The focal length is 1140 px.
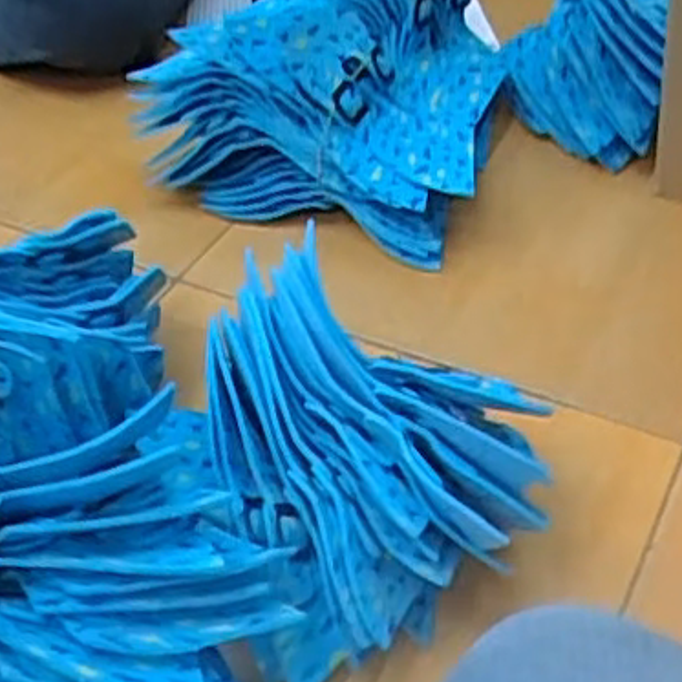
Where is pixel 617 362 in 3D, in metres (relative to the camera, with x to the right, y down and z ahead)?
(0.203, 0.015, 0.863)

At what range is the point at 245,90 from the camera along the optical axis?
0.896 meters

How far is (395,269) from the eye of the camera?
89.7 cm

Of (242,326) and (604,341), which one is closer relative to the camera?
(242,326)

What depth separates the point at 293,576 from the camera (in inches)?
24.54

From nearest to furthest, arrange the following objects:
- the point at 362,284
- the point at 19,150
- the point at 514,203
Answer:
1. the point at 362,284
2. the point at 514,203
3. the point at 19,150

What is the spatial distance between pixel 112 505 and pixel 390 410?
0.518ft

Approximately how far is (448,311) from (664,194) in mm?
223

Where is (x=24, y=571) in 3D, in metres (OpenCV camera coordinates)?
(-0.152, 0.110, 0.549)

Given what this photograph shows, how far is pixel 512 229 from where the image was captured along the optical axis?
0.950 m

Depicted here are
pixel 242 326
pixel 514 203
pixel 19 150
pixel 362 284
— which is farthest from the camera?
pixel 19 150

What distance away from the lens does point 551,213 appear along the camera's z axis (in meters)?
0.969

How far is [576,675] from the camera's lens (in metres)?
0.440

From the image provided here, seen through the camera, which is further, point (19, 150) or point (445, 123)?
point (19, 150)

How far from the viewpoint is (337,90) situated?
2.887ft

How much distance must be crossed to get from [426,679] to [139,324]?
0.271 metres

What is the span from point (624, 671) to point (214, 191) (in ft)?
2.013

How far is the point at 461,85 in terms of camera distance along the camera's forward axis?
3.273 feet

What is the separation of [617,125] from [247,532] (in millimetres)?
519

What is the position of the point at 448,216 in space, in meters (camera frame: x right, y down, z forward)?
(0.088, -0.102, 0.938)

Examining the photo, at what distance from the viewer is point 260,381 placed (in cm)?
65.4

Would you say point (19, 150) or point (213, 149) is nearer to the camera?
point (213, 149)

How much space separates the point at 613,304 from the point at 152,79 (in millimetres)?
423
